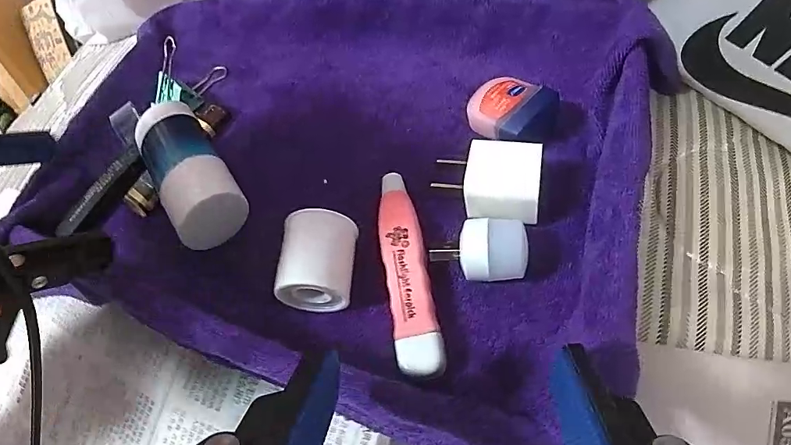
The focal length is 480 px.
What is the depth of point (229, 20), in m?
0.283
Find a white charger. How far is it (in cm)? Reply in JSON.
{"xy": [502, 179], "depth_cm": 17.7}
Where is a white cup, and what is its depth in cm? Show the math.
Pixel: (314, 259)
Edges: (279, 256), (354, 265)
Apparent size = sqrt((354 - 279)^2 + (265 - 256)^2) = 76 px
Real size ≈ 2.8 cm
Distance from the camera = focal length * real size / apparent size = 480 * 2.8 / 76 = 17.7 cm
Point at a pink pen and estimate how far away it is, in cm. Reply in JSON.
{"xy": [406, 266], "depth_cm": 17.8}
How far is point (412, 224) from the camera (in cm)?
18.8
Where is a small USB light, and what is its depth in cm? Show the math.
Pixel: (491, 248)
Edges: (431, 249), (529, 249)
Apparent size = 529 - 431 = 98 px
Real size ≈ 3.6 cm
Distance from the camera = focal length * real size / apparent size = 480 * 3.6 / 98 = 17.6 cm
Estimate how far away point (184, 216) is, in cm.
18.1
